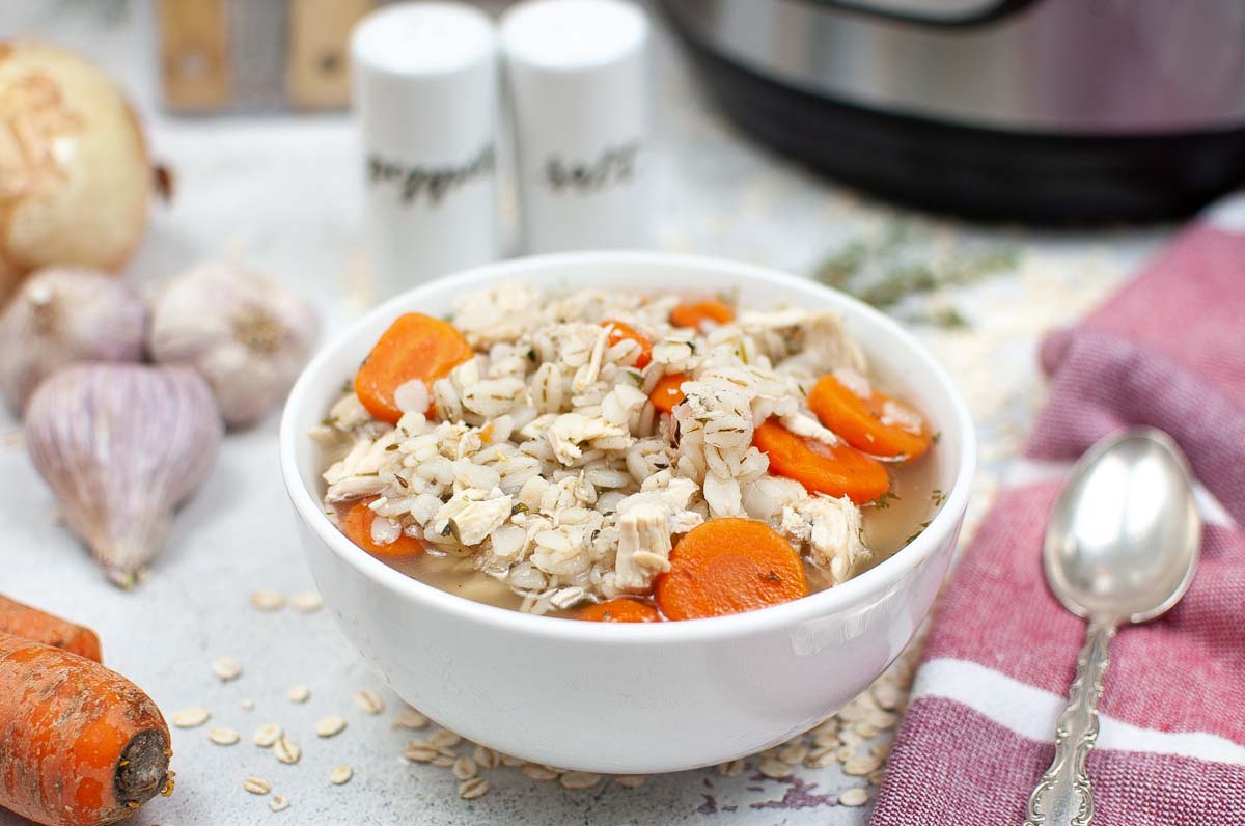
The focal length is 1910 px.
1. Hey, how wide's the soup in bowl @ column 625, row 502?
Best guess: 14.1 cm.
2. Would you mind estimating how wide the spoon bowl @ column 1125, row 528 is?
3.6 cm wide.
3. How long is the sliced carrot @ column 728, row 571 from one end to the other?
Estimated 3.0 cm.
4. Where along the depth axis is the white ceramic bowl @ column 629, row 660, counting from the camera?
36.3 cm or so.
5. Please check if the white ceramic bowl @ column 629, row 660's width goes beyond 5.6 cm. Write 1 for yes and 0 for no.
1
6. Measure longest side of the bowl rim @ column 633, row 629.
13.6 cm, roughly.
